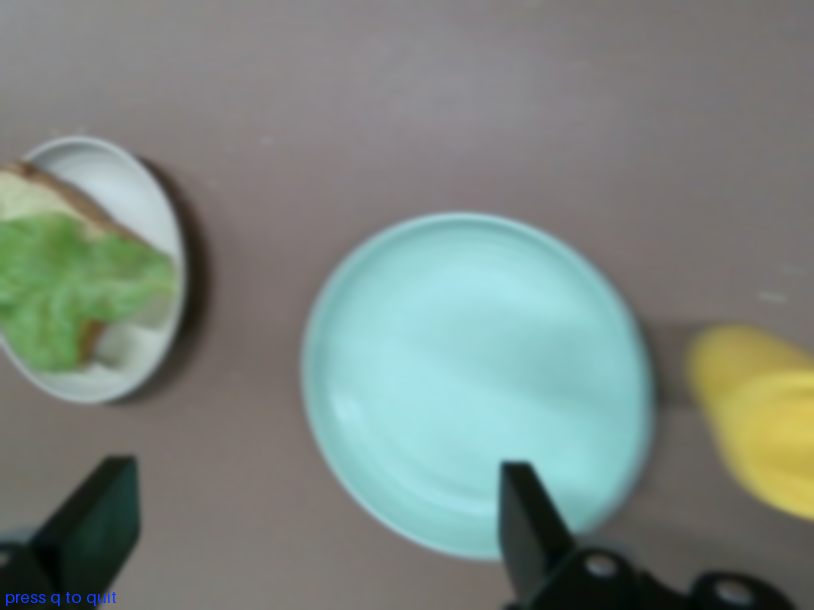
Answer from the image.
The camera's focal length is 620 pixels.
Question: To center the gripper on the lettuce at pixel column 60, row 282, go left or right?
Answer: left

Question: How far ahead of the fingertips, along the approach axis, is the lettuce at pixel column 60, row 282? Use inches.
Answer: approximately 11.7 inches

